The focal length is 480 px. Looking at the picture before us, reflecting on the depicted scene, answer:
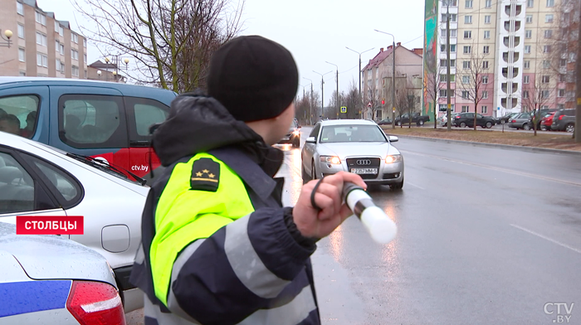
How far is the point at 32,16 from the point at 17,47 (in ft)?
23.3

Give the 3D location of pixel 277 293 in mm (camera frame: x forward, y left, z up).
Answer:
(1033, 28, -282)

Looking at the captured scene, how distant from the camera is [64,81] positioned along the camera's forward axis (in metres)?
5.15

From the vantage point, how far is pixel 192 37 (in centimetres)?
1513

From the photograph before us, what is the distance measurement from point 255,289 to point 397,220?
670 cm

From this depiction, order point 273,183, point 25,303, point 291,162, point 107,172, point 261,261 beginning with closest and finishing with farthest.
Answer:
point 261,261 → point 273,183 → point 25,303 → point 107,172 → point 291,162

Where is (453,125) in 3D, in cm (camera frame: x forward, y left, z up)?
(5312, -1809, 410)

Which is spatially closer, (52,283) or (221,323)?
(221,323)

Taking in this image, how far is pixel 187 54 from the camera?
47.3 ft

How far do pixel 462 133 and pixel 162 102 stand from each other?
108ft

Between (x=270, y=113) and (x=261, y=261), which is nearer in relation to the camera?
(x=261, y=261)

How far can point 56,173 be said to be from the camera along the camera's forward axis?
120 inches

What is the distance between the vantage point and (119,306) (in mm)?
2092

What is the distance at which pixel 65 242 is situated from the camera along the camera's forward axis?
95.9 inches

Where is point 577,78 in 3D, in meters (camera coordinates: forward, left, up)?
(22.12, -13.25, 3.89)

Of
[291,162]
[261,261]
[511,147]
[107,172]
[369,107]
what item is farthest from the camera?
[369,107]

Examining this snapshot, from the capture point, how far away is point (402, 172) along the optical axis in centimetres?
1034

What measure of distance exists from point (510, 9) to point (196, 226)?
9045cm

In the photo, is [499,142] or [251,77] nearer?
[251,77]

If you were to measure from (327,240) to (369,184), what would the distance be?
4.14 meters

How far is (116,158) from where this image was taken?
5320mm

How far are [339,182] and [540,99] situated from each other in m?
35.6

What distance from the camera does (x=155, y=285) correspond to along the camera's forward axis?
43.0 inches
